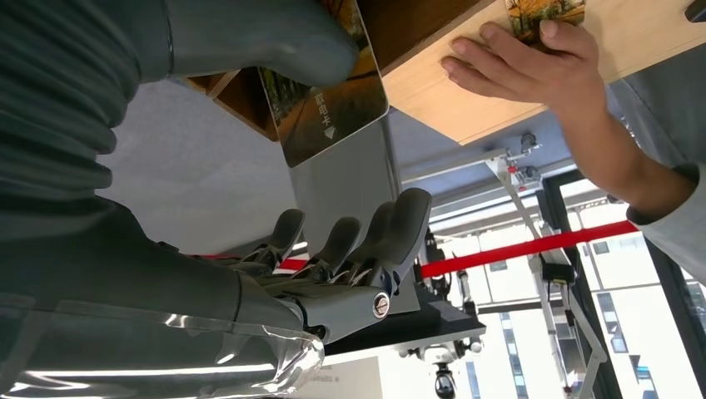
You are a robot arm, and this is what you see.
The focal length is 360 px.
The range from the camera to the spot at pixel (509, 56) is 31.3 centimeters.
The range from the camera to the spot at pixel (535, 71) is 31.5 centimeters.
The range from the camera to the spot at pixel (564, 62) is 31.3 centimeters.
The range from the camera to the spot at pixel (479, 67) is 33.5 centimeters.
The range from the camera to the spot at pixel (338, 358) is 64.5 centimeters.
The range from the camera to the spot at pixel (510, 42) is 30.8 centimeters.
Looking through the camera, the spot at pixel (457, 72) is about 34.9 centimeters away.
